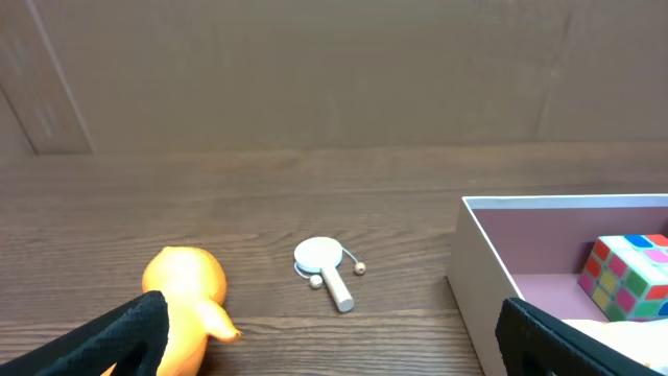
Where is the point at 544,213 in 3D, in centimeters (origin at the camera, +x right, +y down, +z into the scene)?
(18.2, 2.1, 29.5)

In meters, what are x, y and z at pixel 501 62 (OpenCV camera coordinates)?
(0.269, -0.208, 0.550)

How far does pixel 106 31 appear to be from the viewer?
51.0 cm

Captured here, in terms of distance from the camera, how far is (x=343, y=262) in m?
0.354

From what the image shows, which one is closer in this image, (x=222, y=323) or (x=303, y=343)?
(x=222, y=323)

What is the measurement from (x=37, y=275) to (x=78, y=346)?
1.271ft

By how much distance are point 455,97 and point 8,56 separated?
72.0 cm

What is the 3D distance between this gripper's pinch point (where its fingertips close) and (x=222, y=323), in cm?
16.9

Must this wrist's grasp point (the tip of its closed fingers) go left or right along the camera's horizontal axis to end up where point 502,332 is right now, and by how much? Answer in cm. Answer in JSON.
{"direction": "right", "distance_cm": 4.7}

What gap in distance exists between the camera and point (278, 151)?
0.601m

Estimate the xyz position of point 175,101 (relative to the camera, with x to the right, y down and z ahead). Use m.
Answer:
(-0.272, -0.148, 0.569)

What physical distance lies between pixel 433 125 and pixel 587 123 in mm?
281

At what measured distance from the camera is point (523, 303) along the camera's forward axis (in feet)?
0.289

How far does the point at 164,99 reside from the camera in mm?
567

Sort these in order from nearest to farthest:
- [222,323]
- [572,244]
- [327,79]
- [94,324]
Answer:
1. [94,324]
2. [222,323]
3. [572,244]
4. [327,79]

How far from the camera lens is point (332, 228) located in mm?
408

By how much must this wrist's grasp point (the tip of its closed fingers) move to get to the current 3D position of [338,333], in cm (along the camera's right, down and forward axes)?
(0.2, 8.6, 18.5)

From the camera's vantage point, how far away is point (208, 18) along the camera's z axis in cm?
50.4

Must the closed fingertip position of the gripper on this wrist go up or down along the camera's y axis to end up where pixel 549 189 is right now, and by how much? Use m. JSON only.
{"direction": "up", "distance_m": 0.034}

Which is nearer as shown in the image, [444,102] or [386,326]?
[386,326]

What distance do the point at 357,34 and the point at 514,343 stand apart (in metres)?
0.516

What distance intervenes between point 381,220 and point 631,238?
23.8 cm

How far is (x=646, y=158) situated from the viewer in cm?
55.9

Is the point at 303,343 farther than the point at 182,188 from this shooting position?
No

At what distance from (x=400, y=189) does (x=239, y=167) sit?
25.9cm

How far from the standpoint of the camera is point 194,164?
564 mm

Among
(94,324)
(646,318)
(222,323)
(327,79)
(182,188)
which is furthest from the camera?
(327,79)
